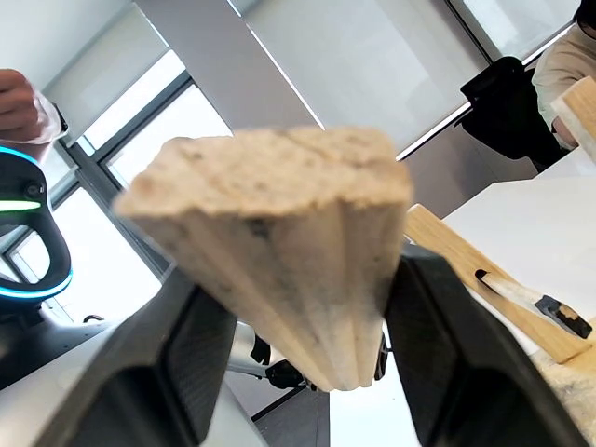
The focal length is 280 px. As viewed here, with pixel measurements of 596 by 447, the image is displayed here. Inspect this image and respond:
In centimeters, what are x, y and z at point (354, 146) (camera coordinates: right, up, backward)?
(1.2, 2.0, -6.3)

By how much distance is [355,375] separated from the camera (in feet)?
0.409

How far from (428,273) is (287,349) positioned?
0.057 meters

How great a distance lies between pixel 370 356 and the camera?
11.4 cm

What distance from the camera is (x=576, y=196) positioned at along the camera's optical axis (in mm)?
554

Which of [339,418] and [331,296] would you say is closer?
[331,296]

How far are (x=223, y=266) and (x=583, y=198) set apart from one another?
0.726m

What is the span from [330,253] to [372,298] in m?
0.023

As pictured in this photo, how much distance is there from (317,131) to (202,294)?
4.7 cm

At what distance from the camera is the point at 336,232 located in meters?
0.060

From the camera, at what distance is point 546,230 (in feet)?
1.716

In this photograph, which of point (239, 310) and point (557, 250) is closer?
point (239, 310)

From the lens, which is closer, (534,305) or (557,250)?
(534,305)

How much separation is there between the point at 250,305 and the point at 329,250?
0.087 ft

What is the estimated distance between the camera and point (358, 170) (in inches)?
2.39

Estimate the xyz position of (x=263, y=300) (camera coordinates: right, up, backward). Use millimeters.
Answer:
(-10, -16, -70)

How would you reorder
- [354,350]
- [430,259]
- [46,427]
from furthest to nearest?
1. [354,350]
2. [430,259]
3. [46,427]

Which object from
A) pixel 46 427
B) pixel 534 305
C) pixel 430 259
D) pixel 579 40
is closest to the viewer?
pixel 46 427

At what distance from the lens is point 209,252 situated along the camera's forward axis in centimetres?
6.1

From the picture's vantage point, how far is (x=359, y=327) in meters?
0.088

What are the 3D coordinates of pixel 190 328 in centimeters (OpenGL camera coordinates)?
(-2.4, -2.0, -6.1)

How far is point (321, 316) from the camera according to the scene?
0.078 m

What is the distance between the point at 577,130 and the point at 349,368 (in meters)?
0.356
